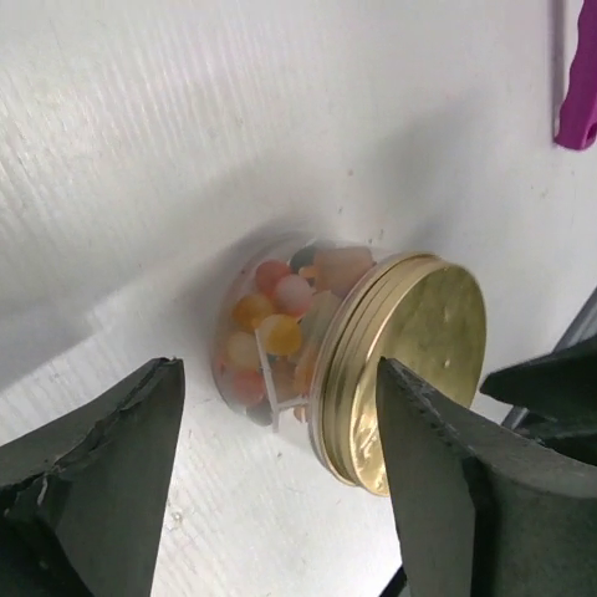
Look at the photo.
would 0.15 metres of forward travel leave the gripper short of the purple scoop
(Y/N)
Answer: Y.
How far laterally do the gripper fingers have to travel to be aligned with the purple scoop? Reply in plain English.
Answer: Something like 0.200 metres to the right.
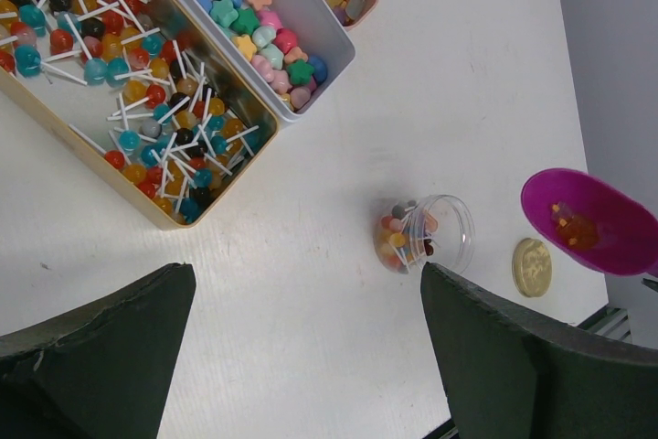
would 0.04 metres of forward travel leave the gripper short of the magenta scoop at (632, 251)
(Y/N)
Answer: Y.
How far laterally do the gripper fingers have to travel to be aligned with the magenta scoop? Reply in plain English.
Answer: Something like 0.245 metres to the right.
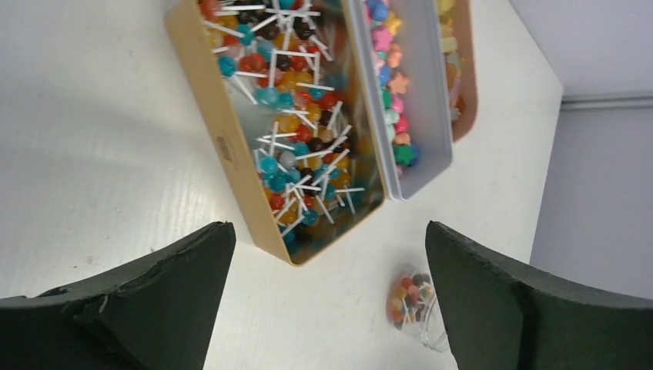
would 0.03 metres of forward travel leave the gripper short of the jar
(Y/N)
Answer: Y.
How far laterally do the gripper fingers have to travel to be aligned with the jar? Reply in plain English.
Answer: Something like 0.102 metres to the right.
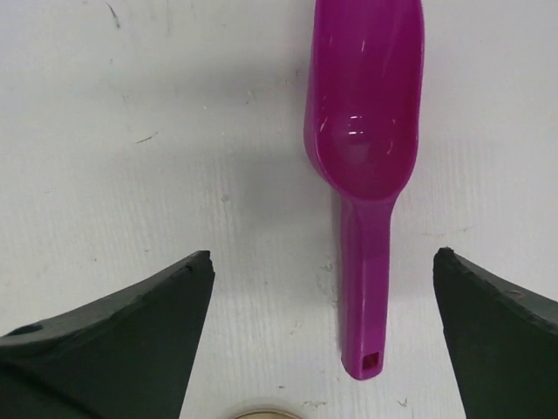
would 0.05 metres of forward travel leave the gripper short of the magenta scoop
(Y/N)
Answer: Y.
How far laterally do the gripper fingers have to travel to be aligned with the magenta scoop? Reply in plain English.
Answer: Something like 0.019 metres to the right.
